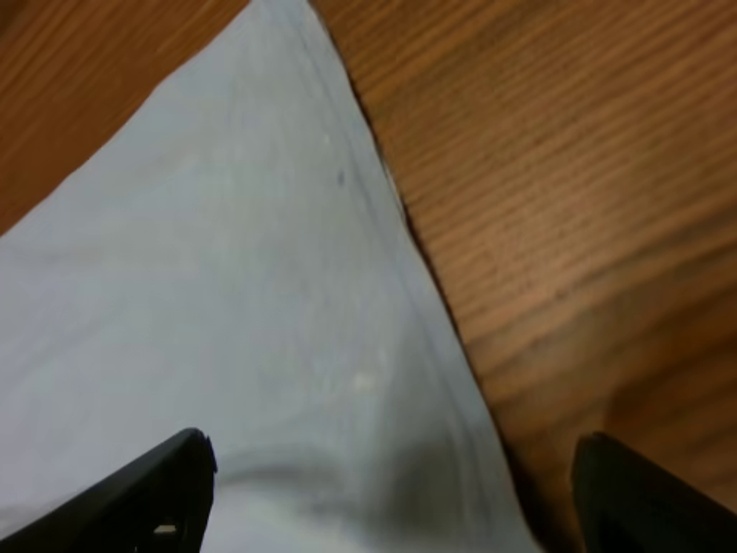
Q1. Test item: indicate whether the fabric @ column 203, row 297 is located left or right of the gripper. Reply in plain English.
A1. Left, judging by the image.

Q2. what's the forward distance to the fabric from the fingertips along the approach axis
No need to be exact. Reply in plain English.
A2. Around 105 mm forward.

